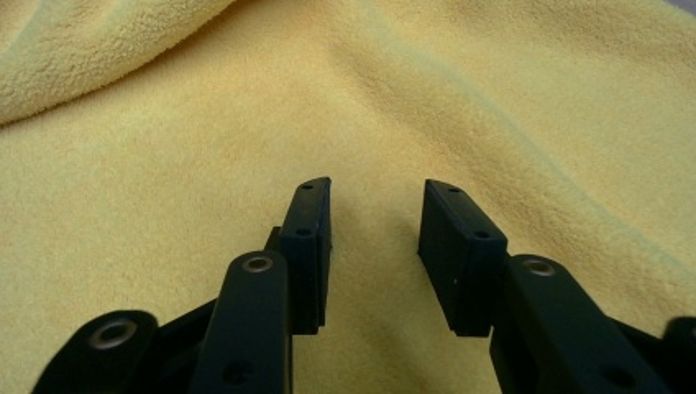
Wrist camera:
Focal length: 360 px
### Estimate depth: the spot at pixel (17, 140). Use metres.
0.125 metres.

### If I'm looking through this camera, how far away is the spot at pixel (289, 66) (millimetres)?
156 millimetres.

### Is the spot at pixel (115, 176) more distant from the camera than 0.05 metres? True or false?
True.

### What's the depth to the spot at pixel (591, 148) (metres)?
0.141 metres.

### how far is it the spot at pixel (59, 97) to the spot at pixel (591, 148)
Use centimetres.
20.3 centimetres.

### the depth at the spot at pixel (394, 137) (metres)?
0.133 metres.

